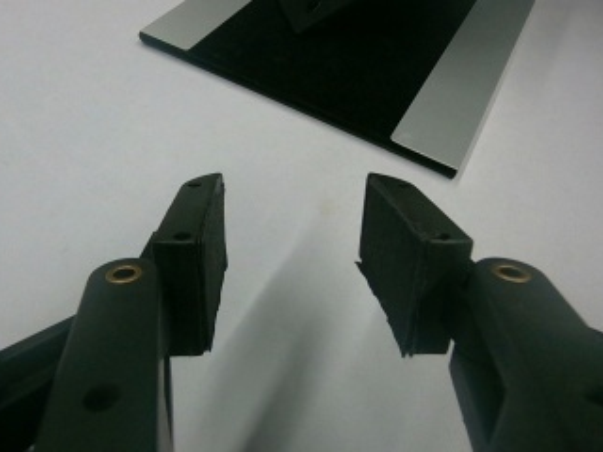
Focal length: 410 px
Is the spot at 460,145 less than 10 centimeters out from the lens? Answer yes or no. No.
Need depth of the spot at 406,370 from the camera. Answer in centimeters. Close to 11.9 centimeters.
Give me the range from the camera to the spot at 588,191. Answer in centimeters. Close to 17.0 centimeters.
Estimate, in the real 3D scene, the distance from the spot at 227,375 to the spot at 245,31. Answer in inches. I get 6.4 inches.
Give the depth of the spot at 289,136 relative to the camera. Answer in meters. That's 0.167 meters.
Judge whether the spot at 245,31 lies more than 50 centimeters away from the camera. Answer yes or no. No.
